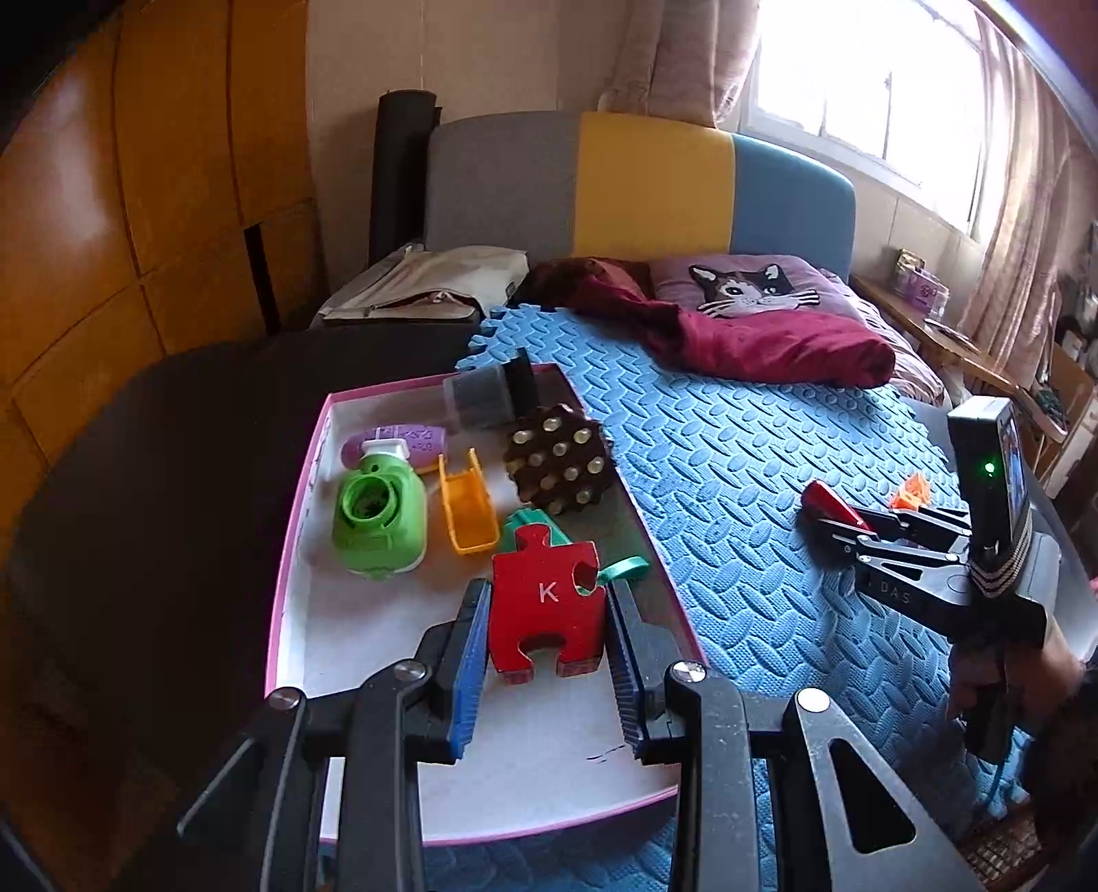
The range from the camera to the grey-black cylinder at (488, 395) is 11.1 inches.
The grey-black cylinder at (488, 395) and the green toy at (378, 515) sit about 4.8 inches from each other.
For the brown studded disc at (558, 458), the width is 2.3 inches.
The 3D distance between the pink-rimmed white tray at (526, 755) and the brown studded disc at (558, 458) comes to 6.1 inches.
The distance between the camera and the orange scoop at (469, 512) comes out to 8.9 inches.
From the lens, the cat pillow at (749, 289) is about 27.7 inches away.
